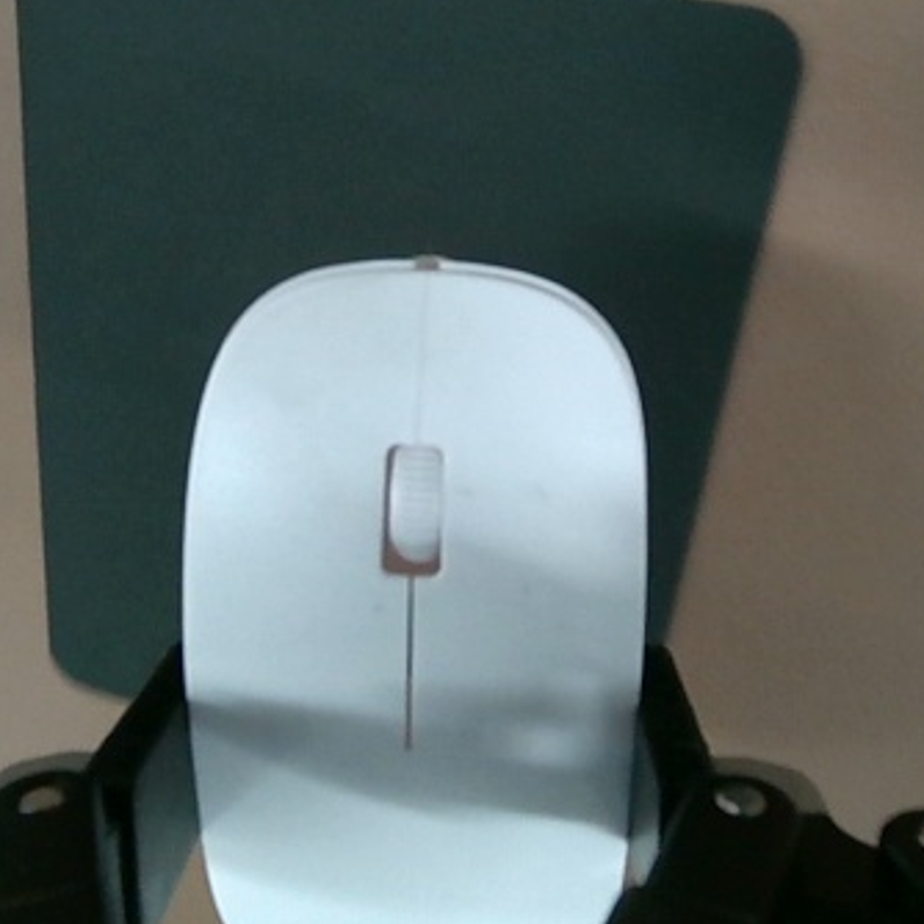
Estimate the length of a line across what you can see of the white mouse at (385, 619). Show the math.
Actual span ~ 6.0 cm
Edge pixels: (183, 619), (643, 619)
Span in the image = 643 - 183 = 460 px
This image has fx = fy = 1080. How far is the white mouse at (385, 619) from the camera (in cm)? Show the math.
Distance = focal length * actual span / span in the image = 1080 * 6.0 / 460 = 14.1 cm
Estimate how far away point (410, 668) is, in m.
0.140
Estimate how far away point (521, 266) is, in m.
0.220
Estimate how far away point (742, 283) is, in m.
0.211
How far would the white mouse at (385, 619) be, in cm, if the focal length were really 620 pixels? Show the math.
Distance = focal length * actual span / span in the image = 620 * 6.0 / 460 = 8.1 cm
